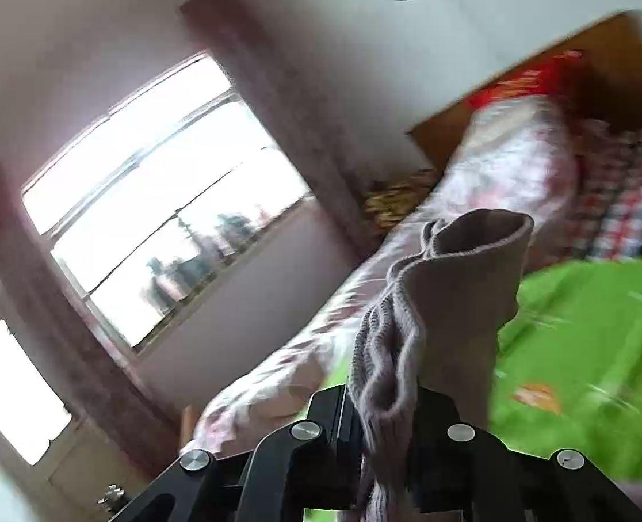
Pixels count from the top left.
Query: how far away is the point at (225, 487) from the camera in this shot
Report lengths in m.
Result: Close to 0.066 meters.
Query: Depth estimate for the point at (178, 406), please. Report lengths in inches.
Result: Close to 73.6 inches.
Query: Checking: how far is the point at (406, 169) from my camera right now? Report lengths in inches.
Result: The depth is 89.2 inches.
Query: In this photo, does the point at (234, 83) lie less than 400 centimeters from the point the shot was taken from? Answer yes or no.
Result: Yes.
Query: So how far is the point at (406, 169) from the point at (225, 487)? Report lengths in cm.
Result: I get 237.0 centimeters.
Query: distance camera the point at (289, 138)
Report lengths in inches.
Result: 84.4 inches or so.
